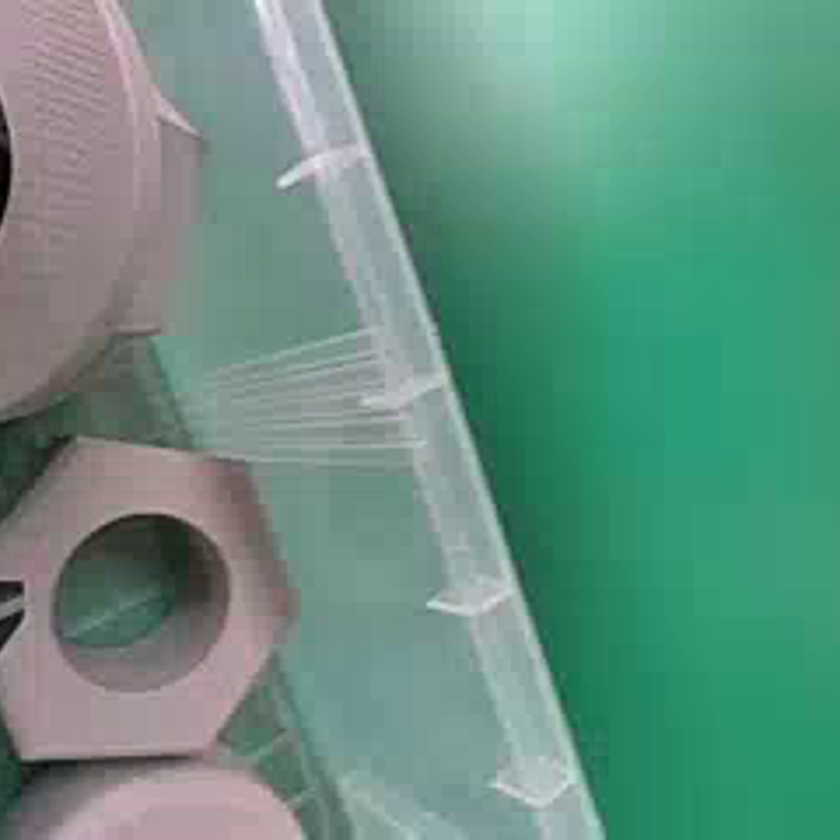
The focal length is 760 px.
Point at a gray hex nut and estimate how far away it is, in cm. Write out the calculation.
Position in the image: (138, 701)
Opposite edges: (126, 446), (126, 757)
Apparent size = 757 - 446 = 311 px
Physical size ≈ 8.6 cm
Distance = focal length * physical size / apparent size = 760 * 8.6 / 311 = 21.0 cm
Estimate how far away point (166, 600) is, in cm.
26.6
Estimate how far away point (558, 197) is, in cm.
36.6
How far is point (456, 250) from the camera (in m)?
0.339
